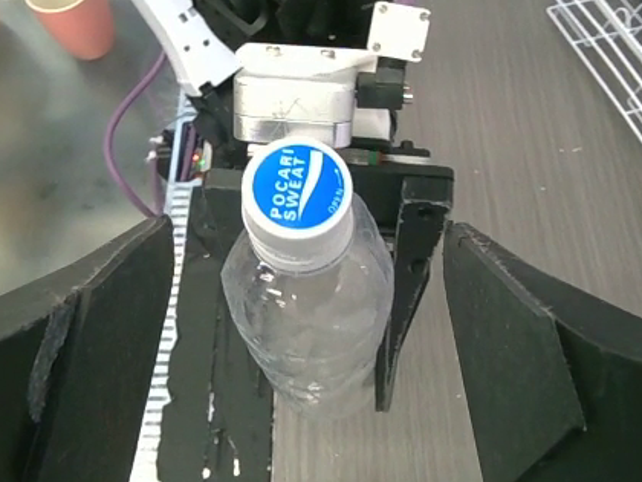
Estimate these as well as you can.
- For reaching the labelled bottle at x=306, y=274, does the blue label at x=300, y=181 go up or down in the picture?
A) down B) up
- A
- Can you tell me if the blue label is narrow enough for a gripper that opens to 10 mm?
A) No B) Yes
- A
